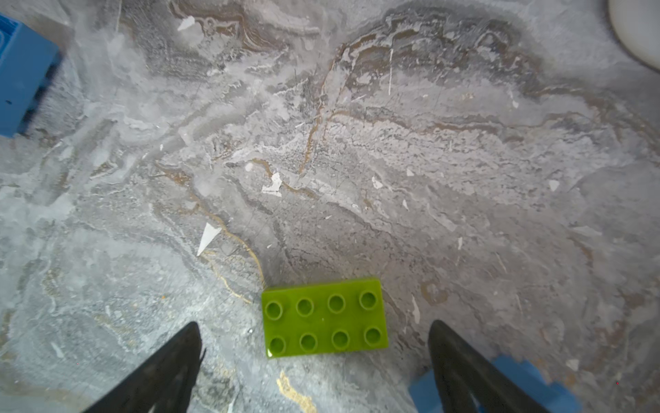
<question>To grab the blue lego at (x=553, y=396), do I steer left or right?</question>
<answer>Right.</answer>
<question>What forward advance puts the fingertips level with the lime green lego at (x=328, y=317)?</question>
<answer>2.1 centimeters.</answer>
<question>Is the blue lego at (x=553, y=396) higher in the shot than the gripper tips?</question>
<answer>No.</answer>
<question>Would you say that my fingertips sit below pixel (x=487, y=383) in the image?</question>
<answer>No.</answer>
